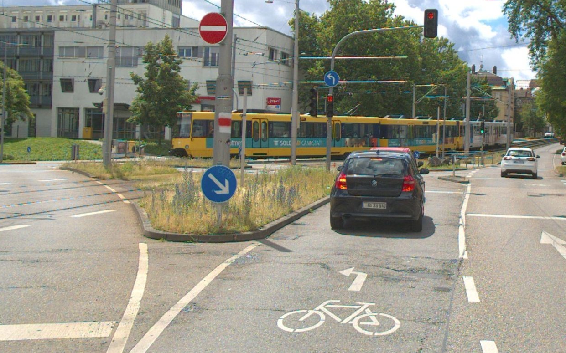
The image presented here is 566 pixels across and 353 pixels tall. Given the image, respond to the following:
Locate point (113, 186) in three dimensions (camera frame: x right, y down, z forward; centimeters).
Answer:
(-562, 29, 2511)

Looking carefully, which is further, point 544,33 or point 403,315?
point 544,33

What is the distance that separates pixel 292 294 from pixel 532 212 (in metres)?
11.6

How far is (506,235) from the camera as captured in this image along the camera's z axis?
42.2ft

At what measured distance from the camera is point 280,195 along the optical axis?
60.3 ft

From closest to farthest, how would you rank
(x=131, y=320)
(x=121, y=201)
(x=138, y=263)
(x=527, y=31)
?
1. (x=131, y=320)
2. (x=138, y=263)
3. (x=121, y=201)
4. (x=527, y=31)

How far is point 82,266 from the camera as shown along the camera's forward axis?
9493 mm

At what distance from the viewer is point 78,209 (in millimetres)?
16902

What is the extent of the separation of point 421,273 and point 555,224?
23.1 feet

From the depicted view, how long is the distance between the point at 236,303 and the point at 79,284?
198 centimetres

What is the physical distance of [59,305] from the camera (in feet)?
24.0

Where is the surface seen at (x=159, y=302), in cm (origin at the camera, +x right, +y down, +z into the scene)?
(-121, 118, 746)

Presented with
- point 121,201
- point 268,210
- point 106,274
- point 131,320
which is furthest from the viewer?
point 121,201

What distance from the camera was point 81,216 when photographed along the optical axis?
49.9 ft

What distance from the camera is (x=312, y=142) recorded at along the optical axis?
5733cm

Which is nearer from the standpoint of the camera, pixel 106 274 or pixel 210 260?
pixel 106 274

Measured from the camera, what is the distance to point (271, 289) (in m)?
7.97

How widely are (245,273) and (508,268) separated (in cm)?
337

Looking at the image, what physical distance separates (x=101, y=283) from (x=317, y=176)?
52.7 feet

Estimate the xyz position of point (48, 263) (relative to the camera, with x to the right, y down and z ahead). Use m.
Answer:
(-3.01, 1.05, 9.84)

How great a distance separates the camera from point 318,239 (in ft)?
40.1

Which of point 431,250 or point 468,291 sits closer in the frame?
point 468,291

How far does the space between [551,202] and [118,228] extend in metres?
12.8
